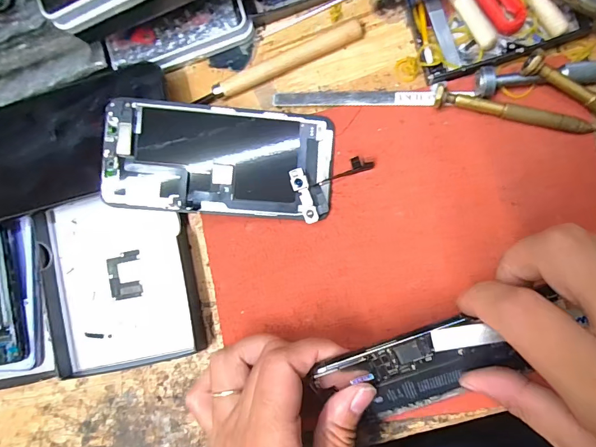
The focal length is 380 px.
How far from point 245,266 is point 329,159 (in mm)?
91

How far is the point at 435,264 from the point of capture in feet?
0.755

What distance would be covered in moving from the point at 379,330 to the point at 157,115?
194 mm

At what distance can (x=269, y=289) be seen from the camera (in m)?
0.255

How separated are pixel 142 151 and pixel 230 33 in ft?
0.316

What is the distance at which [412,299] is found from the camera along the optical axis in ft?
0.764

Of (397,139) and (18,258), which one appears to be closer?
(397,139)

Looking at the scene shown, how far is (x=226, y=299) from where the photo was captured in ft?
0.858

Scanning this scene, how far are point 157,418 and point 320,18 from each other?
29.6 centimetres

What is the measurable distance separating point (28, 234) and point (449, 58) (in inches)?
12.33

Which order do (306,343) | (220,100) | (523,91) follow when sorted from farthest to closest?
1. (220,100)
2. (523,91)
3. (306,343)

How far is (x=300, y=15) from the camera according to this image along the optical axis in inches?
10.30

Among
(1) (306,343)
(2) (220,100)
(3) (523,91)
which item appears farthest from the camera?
(2) (220,100)

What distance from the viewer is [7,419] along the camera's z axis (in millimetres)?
295

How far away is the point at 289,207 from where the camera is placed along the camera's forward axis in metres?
0.245

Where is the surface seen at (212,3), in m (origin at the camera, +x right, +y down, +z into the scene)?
(-0.054, -0.143, 0.256)

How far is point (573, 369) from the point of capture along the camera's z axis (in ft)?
0.399

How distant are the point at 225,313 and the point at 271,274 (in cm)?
4.2

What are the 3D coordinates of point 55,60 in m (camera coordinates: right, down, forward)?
(-0.157, -0.106, 0.269)

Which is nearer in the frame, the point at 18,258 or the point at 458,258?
the point at 458,258

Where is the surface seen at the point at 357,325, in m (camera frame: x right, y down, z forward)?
(0.040, 0.066, 0.240)

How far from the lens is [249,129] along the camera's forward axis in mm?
247

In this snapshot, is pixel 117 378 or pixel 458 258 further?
pixel 117 378
